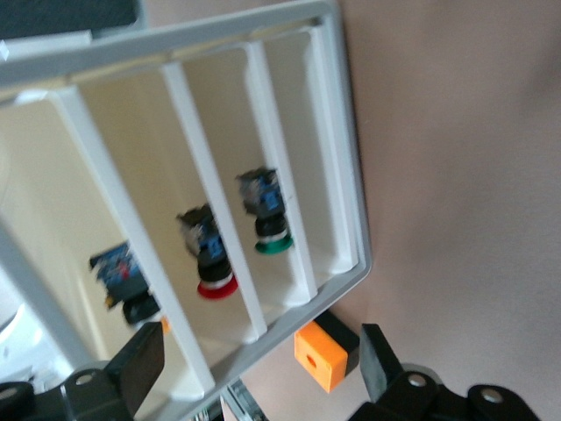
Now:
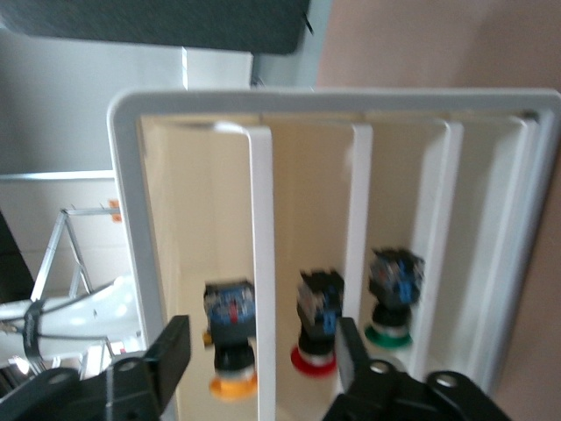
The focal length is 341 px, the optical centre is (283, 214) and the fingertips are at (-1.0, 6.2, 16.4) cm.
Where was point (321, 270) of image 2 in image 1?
[194, 208]
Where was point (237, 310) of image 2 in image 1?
[125, 267]
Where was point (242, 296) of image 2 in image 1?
[126, 254]
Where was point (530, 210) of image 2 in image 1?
[343, 100]
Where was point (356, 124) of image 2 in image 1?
[165, 65]
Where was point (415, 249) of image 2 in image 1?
[268, 163]
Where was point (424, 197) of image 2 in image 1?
[258, 116]
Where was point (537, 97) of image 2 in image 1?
[312, 5]
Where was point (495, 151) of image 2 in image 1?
[304, 58]
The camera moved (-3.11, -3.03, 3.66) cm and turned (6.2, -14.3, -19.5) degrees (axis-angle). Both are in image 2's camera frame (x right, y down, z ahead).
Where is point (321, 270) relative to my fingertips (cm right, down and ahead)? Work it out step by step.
Same point in image 1: (194, 208)
Lens distortion: small
Corrected for the turn = (194, 208) rotated by (-6.2, 14.3, 19.5) degrees = (280, 230)
Parallax in x = 280 - 321 = -41 px
Pixels from centre = 280 - 283 = -3 px
Depth = (focal length · move right - pixels from centre · move ahead) / parallax = (341 · (-3.11) - (-3) · 3.66) / (-41) = (-1060.51 - (-10.98)) / (-41) = -1049.53 / (-41) = 25.6 cm
Right of the camera = (x - centre x) · depth / focal length = (321 - 283) · 25.6 / 341 = 2.9 cm
Down from the camera = (y - centre y) · depth / focal length = (270 - 214) · 25.6 / 341 = 4.2 cm
From the fingertips = (right, down, depth) - fingertips = (2.9, 4.2, 25.6) - (-1.0, 6.2, 16.4) = (3.9, -2.0, 9.2) cm
Between the fingers? no
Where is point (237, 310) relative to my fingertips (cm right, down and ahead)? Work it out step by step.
Same point in image 1: (125, 267)
Lens distortion: small
Corrected for the turn = (125, 267) rotated by (-6.2, 14.3, 19.5) degrees = (203, 260)
Parallax in y = 260 - 310 = -50 px
Pixels from centre = 260 - 214 = 46 px
Depth = (focal length · move down - pixels from centre · move ahead) / parallax = (341 · (-3.03) - 46 · 3.66) / (-50) = (-1033.23 - 168.36) / (-50) = -1201.59 / (-50) = 24.0 cm
Right of the camera = (x - centre x) · depth / focal length = (237 - 283) · 24.0 / 341 = -3.2 cm
Down from the camera = (y - centre y) · depth / focal length = (310 - 214) · 24.0 / 341 = 6.8 cm
From the fingertips = (right, down, depth) - fingertips = (-3.2, 6.8, 24.0) - (-1.0, 6.2, 16.4) = (-2.2, 0.6, 7.6) cm
Between the fingers? no
